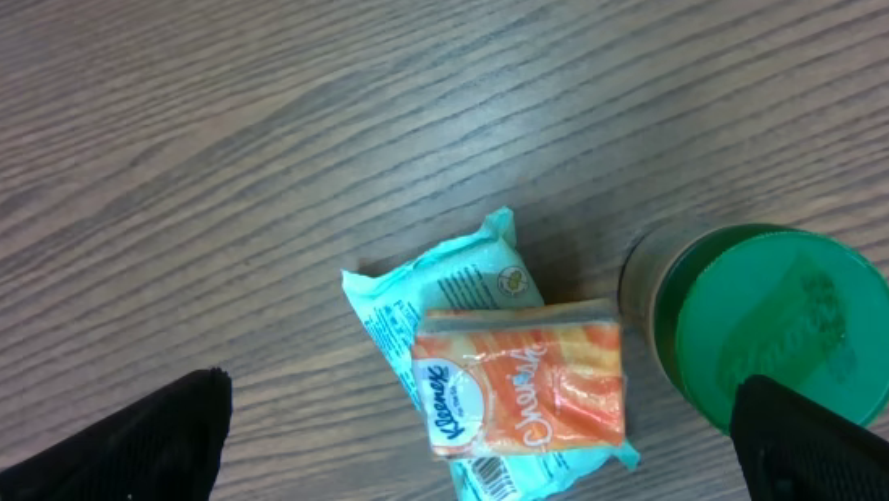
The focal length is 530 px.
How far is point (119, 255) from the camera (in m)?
0.250
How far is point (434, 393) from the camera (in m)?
0.190
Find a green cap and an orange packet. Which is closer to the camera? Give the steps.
Green cap: pixel (789, 313), depth: about 15.2 cm
Orange packet: pixel (515, 368), depth: about 18.7 cm
Compare the depths: 15.2 < 18.7
Closer to the camera: green cap
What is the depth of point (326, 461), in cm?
24.6
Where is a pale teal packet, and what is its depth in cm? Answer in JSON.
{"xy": [468, 274], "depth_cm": 20.8}
